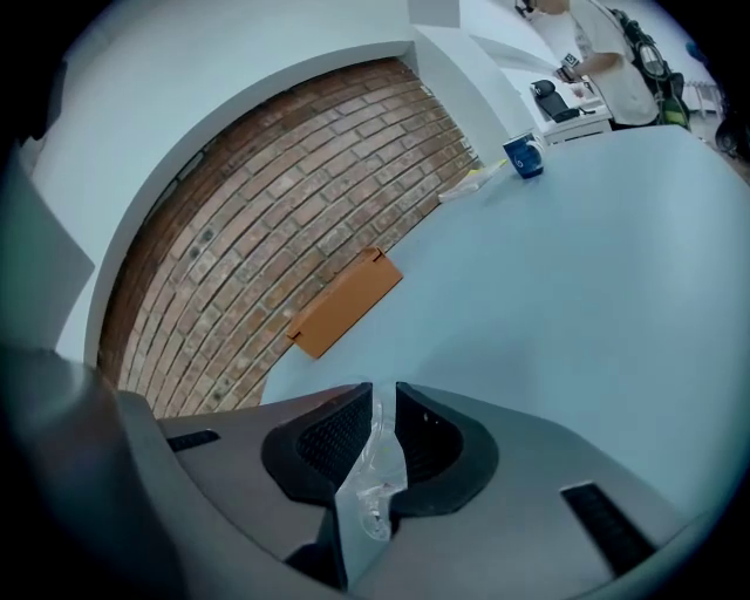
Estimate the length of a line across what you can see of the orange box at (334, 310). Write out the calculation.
Real span ≈ 23.7 cm
Opposite edges: (298, 345), (388, 259)
Span in the image = √((388 − 298)² + (345 − 259)²) = 124 px
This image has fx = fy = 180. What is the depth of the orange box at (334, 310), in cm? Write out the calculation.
Distance = focal length × real span / span in the image = 180 × 23.7 / 124 = 34.4 cm
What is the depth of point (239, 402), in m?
0.509
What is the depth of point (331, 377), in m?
0.263
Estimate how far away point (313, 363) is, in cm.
34.0
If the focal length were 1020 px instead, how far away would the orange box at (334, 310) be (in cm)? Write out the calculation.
Distance = focal length × real span / span in the image = 1020 × 23.7 / 124 = 195.0 cm
